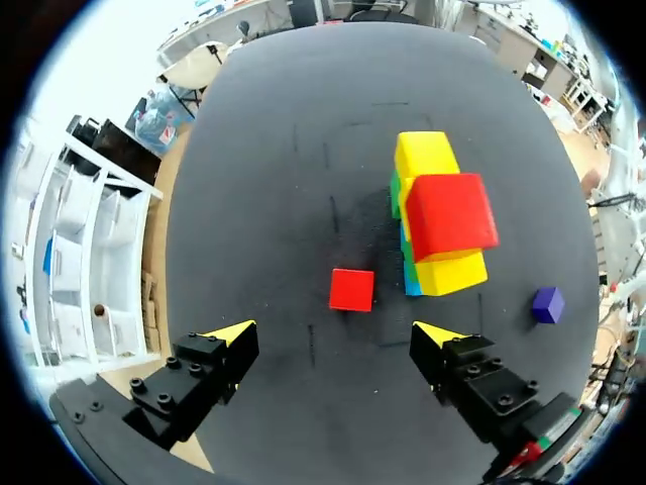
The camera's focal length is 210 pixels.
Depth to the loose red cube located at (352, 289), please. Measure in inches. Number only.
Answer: 6.0
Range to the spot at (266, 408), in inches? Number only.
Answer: 6.5
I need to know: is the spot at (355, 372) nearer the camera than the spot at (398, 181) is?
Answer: No
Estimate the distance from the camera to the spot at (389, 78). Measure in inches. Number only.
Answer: 9.1
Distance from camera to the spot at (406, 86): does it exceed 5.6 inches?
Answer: Yes
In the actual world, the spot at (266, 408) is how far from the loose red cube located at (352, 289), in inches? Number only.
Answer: 6.2
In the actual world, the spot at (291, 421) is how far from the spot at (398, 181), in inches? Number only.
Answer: 9.5
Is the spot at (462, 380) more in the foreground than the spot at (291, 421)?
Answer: Yes
